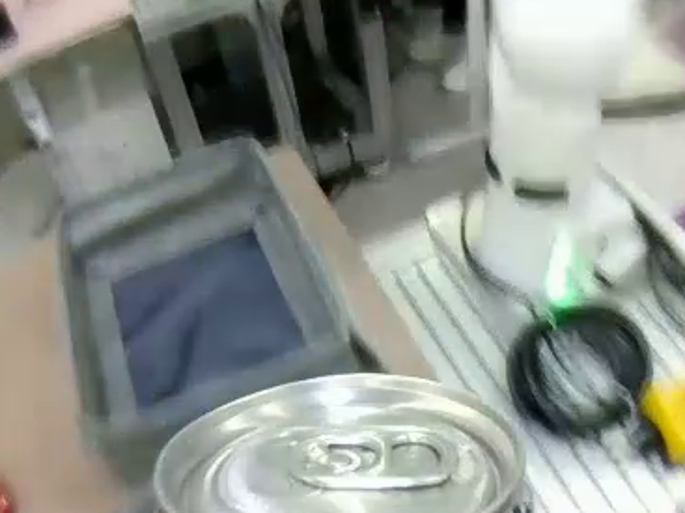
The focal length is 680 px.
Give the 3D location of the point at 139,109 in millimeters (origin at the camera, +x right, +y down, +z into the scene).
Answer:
(-537, -402, 1729)

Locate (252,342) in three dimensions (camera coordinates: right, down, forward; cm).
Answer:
(-8.0, 7.6, 60.0)

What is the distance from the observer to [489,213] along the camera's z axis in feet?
2.416

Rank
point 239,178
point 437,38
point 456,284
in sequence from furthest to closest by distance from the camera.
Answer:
point 437,38, point 456,284, point 239,178

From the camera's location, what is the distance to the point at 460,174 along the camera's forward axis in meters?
2.026

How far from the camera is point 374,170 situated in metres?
2.062

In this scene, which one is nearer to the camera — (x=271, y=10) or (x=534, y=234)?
(x=534, y=234)

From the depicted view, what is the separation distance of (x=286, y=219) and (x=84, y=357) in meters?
0.235

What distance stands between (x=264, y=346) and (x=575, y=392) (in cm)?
32.5

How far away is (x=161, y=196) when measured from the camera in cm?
66.8

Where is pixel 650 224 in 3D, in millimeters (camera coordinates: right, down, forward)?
(384, -47, 791)

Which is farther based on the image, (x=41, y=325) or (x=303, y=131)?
(x=303, y=131)

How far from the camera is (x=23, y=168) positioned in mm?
2196

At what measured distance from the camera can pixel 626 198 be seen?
77.7 centimetres

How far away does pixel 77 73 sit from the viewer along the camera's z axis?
191.0 centimetres

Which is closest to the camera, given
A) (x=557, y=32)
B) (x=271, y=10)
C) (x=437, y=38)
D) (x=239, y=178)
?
(x=557, y=32)

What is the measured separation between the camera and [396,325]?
0.605 m

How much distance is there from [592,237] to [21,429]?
622mm

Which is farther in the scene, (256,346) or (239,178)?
(239,178)

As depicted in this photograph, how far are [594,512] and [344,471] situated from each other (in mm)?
575

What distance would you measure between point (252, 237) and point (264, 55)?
42.96 inches

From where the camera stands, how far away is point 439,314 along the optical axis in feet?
2.546

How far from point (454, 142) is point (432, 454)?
2070 millimetres
